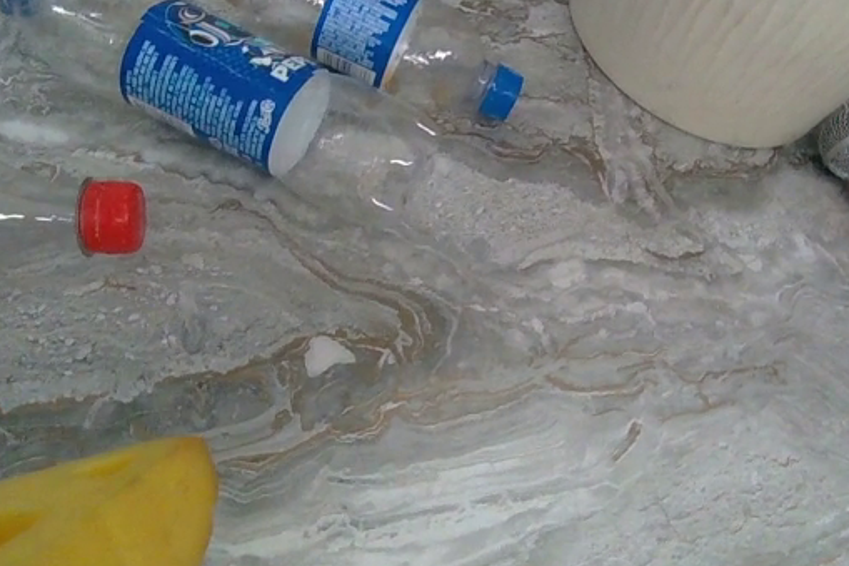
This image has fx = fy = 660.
<question>Where does the red cap near (112, 219) sit laterally compared with the fingertips?</question>
<answer>left 16.4cm</answer>
<question>Find: distance between gripper tips and the blue cap near (506, 85).</question>
<answer>about 29.8cm</answer>
<question>What lateral correction lines the TCP up with the Wahaha bottle near (321, 5)?</question>
<answer>left 11.0cm</answer>
<question>Is the gripper going to be short of the Wahaha bottle near (321, 5) even after moving 53cm in the direction it points? Return a boolean.</question>
<answer>false</answer>
